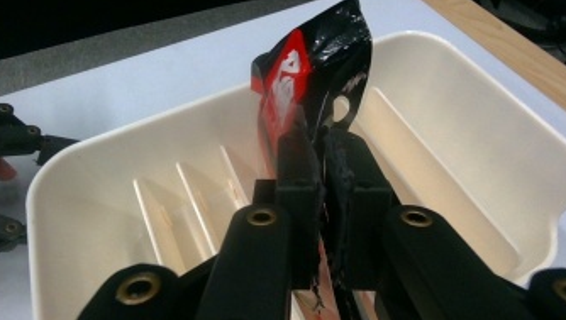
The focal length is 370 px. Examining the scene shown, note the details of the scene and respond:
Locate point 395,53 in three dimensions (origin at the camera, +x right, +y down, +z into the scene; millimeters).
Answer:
(70, -67, 227)

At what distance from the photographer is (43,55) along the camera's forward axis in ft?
3.943

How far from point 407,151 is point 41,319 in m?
0.197

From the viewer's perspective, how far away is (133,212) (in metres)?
0.227

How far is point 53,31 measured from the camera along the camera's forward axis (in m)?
1.158

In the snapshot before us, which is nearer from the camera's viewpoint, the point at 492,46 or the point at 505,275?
the point at 505,275

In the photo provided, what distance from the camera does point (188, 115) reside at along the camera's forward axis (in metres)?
0.190

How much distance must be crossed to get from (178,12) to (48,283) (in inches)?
51.29

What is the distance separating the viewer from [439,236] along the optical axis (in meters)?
0.066

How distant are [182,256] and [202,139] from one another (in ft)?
0.262

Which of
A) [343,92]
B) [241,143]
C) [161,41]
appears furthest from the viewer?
[161,41]

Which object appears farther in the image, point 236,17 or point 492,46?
point 236,17

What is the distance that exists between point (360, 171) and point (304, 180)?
0.042 ft

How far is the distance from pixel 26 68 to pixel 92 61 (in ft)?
0.690

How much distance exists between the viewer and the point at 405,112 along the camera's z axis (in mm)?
256

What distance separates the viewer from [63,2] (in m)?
1.102

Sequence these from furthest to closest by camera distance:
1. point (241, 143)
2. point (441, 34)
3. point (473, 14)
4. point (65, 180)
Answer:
point (473, 14) > point (441, 34) > point (241, 143) > point (65, 180)

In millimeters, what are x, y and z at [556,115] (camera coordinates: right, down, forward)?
(227, -37, 304)

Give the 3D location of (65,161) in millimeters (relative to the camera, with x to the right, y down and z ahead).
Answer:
(-103, 1, 174)

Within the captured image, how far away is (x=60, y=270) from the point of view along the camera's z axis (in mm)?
159

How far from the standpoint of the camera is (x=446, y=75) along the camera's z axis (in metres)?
0.222

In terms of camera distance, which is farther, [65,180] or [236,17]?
[236,17]

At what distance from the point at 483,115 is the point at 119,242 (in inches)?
8.97
